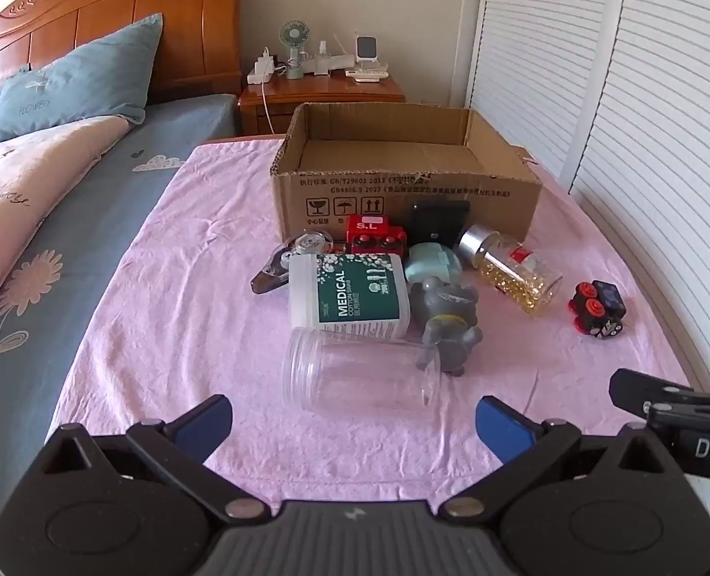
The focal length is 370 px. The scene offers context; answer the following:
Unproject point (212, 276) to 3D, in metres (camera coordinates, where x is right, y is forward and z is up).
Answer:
(-0.131, 0.326, 0.011)

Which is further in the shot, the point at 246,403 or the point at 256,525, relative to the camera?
the point at 246,403

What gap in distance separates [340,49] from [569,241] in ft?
3.852

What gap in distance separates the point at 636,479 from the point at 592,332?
266 mm

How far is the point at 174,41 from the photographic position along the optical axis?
35.72 inches

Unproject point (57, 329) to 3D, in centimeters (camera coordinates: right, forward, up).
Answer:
(-38.5, 36.9, -4.6)

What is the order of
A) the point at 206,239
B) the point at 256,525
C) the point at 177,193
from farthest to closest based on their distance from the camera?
1. the point at 177,193
2. the point at 206,239
3. the point at 256,525

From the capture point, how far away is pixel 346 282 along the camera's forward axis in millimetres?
261

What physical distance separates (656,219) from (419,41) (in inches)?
43.40

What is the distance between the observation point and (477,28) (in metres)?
1.091

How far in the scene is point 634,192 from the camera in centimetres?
51.3

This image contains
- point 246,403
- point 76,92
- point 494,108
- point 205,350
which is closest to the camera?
point 246,403

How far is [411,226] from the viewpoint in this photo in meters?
0.323

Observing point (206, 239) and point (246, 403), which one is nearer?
point (246, 403)

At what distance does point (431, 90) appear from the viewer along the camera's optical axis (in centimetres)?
132.2

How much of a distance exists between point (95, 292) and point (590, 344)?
22.71 inches

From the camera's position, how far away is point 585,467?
0.243 ft

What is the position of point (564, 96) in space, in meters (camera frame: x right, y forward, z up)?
(0.500, 0.710, 0.468)

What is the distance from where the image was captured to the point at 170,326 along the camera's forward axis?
0.931 feet

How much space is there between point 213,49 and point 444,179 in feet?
3.490

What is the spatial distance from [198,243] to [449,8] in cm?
132.3

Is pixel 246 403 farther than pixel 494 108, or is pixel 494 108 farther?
pixel 494 108

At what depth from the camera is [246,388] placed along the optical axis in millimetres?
246
